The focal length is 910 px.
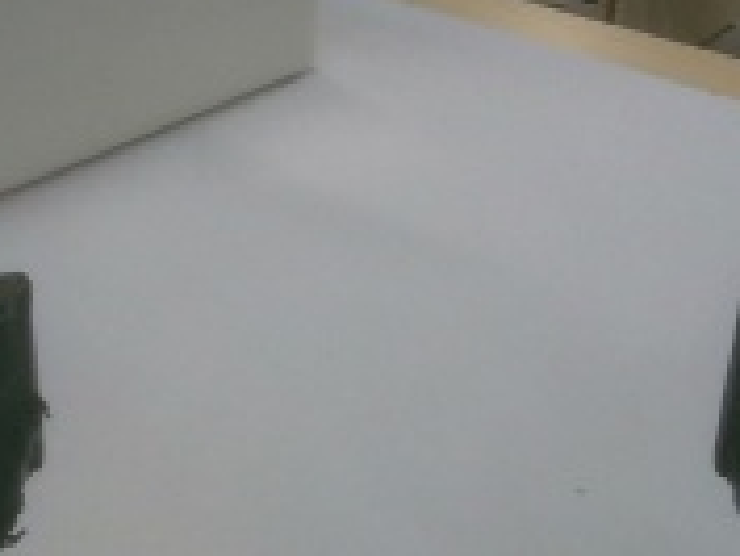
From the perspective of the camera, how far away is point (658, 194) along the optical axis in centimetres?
37.7

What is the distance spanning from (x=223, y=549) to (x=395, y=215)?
16.8cm

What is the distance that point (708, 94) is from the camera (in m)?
0.451

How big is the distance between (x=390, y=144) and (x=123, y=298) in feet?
0.497

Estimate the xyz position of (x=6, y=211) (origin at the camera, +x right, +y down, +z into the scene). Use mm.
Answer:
(-152, -28, 369)

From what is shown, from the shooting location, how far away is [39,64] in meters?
0.355

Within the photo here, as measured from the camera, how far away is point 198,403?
0.280 m

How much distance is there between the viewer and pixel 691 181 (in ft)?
1.261

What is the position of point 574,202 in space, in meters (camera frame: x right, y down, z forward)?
(0.081, -0.030, 0.372)

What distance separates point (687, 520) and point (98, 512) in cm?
15.7

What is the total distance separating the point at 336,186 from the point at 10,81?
139 millimetres

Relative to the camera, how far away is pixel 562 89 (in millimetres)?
458

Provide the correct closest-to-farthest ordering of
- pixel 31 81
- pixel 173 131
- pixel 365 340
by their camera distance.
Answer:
pixel 365 340
pixel 31 81
pixel 173 131

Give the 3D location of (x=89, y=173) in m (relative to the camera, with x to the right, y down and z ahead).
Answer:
(-0.125, -0.047, 0.395)

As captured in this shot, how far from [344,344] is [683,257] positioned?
0.431 feet

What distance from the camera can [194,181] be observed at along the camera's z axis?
388mm

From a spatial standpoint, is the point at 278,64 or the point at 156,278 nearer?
the point at 156,278

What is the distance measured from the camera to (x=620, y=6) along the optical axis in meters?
1.672

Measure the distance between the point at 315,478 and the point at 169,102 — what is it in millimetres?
220

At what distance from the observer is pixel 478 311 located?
1.040 feet

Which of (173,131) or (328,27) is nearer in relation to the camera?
(173,131)

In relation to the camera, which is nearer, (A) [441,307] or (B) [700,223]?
(A) [441,307]

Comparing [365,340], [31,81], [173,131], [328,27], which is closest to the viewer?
[365,340]
